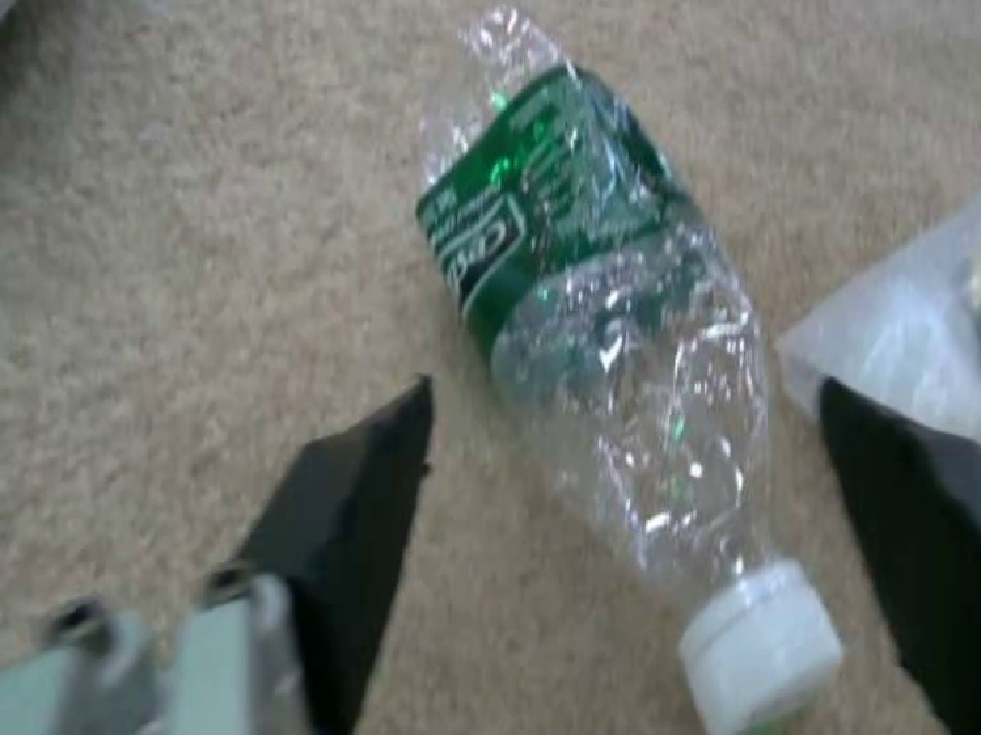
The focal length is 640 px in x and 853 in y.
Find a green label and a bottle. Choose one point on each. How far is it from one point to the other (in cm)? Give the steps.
Green label: pixel (563, 181), depth ≈ 18.0 cm
Bottle: pixel (607, 312), depth ≈ 17.1 cm
Gap in the image plane ≈ 3.1 cm
Depth gap = 18.0 − 17.1 = 0.9 cm
Total distance = √(gap in the image plane² + depth gap²) = √(3.1² + 0.9²) = 3.2 cm
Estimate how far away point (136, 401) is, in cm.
18.4
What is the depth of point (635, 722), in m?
0.16
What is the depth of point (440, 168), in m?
0.19
